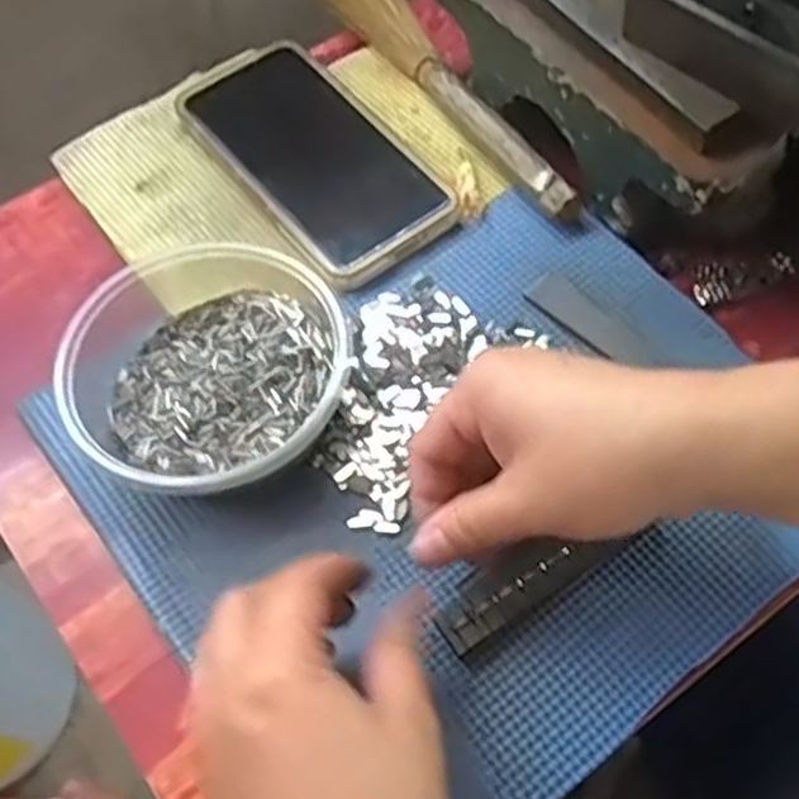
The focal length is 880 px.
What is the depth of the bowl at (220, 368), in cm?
36.7
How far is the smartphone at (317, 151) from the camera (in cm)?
44.1
